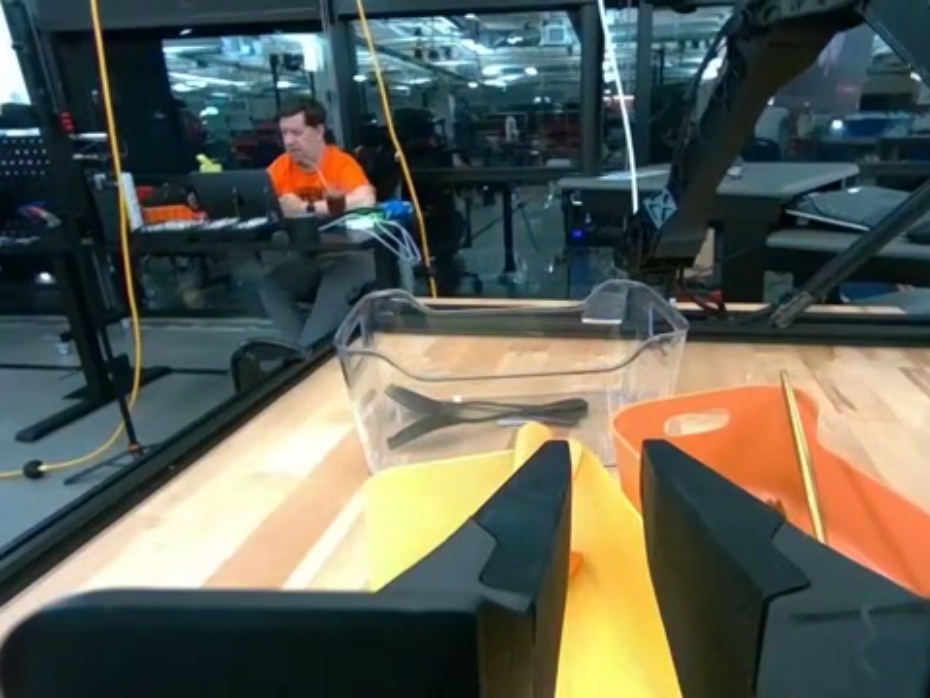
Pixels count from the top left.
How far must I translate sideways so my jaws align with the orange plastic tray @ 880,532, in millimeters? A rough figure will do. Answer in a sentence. My estimate is 177 mm to the right.
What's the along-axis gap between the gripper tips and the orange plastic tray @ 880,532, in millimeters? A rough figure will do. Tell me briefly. 198 mm ahead.
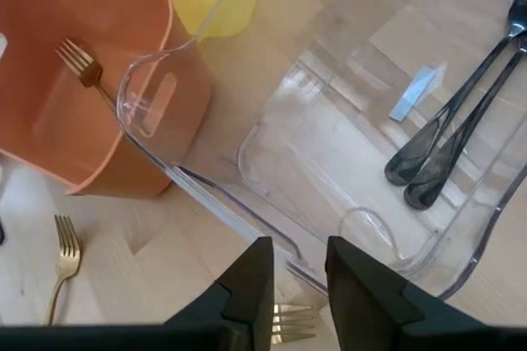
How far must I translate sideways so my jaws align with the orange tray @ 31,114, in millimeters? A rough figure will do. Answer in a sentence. My estimate is 239 mm to the left.
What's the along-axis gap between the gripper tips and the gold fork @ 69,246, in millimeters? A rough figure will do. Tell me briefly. 164 mm ahead.
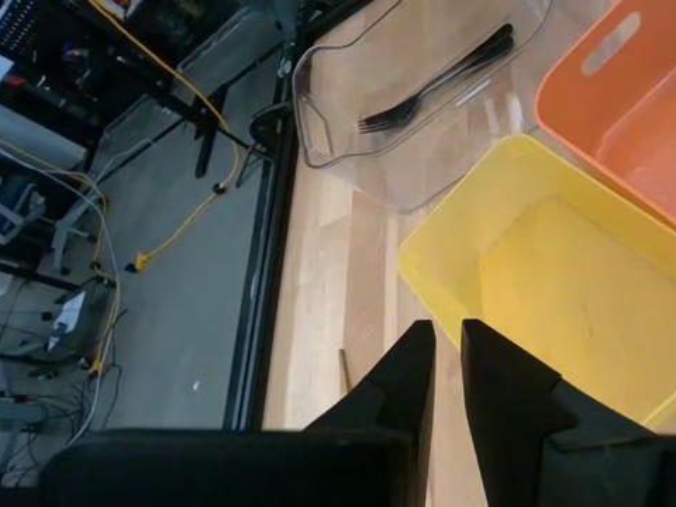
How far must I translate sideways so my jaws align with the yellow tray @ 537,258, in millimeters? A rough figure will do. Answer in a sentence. My estimate is 88 mm to the right.
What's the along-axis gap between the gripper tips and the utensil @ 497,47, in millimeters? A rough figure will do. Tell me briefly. 388 mm ahead.
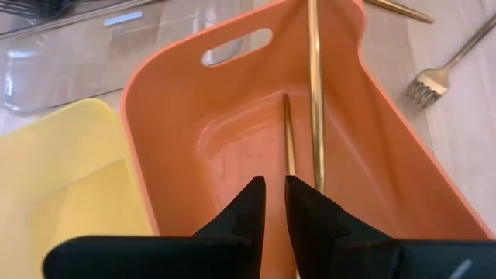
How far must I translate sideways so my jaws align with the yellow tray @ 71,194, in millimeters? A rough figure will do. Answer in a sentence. My estimate is 151 mm to the left.
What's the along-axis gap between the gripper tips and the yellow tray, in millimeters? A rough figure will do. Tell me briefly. 73 mm ahead.
